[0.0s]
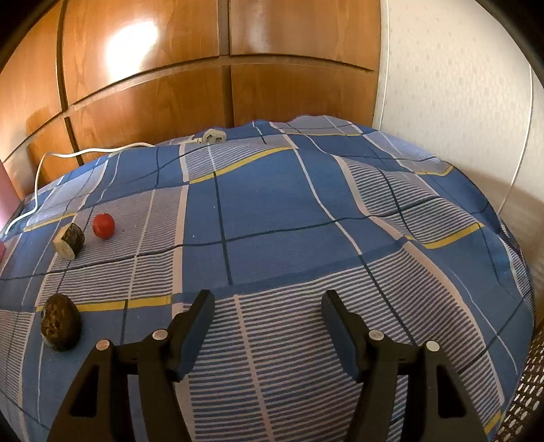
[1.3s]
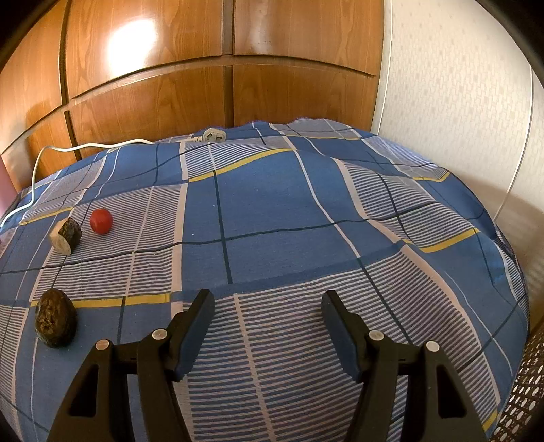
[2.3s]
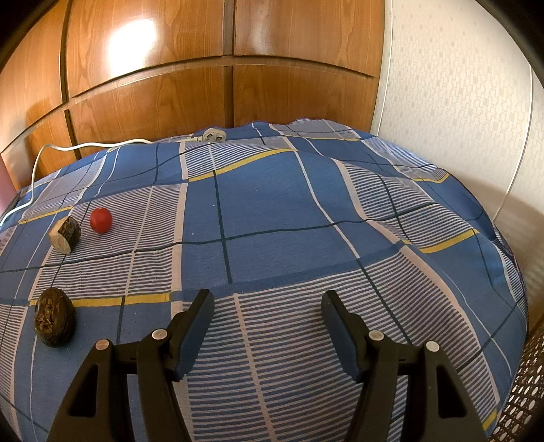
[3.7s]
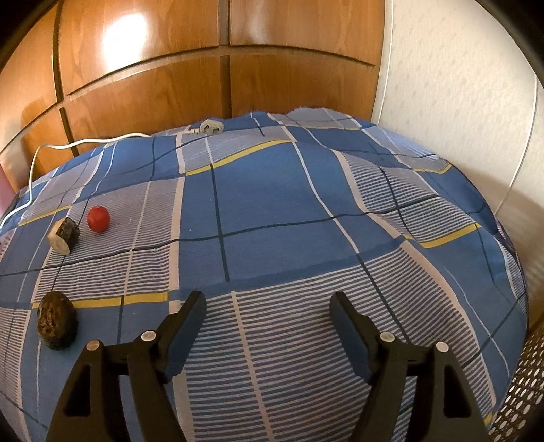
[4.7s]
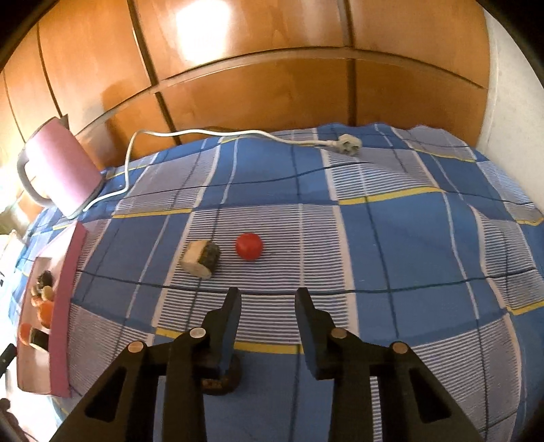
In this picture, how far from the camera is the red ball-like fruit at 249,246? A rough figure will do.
Roughly 18 cm

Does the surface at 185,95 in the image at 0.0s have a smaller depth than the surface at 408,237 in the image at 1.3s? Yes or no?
No

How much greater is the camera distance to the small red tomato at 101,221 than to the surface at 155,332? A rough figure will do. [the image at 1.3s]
Roughly 8 cm

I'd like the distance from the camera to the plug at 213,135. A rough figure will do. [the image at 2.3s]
Roughly 29 cm

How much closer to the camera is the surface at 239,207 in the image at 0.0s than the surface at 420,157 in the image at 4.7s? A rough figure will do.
7 cm

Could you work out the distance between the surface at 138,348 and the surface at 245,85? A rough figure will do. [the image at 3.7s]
Roughly 45 cm

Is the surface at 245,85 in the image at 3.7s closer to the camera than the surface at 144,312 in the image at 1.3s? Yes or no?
No

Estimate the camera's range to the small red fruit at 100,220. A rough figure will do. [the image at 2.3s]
Roughly 15 cm

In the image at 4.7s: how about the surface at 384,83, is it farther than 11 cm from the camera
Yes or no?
Yes

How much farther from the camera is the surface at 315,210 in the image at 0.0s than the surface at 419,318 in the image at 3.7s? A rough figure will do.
9 cm

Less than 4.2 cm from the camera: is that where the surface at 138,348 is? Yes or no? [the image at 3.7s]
No

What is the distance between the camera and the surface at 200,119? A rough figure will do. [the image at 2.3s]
Roughly 37 cm

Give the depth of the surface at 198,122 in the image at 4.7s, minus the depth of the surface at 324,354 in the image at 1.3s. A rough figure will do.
28 cm

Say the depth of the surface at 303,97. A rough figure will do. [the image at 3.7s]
Roughly 39 cm

